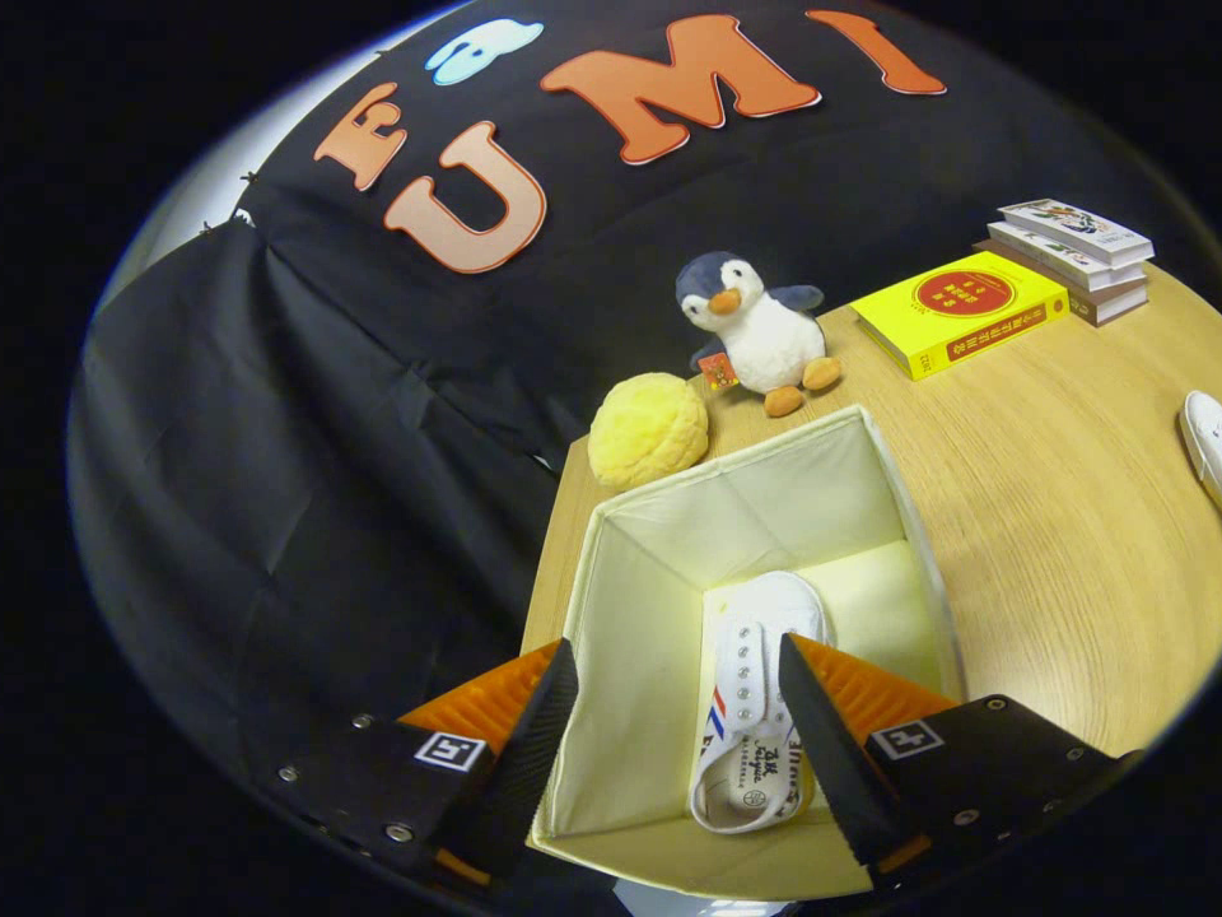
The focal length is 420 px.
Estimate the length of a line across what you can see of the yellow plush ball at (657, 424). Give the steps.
Actual size: about 15.7 cm
Edge pixels: (587, 449), (706, 407)
Size in pixels = sqrt((706 - 587)^2 + (449 - 407)^2) = 126 px
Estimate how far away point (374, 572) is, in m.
0.643
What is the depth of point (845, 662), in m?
0.115
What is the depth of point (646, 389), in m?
0.491
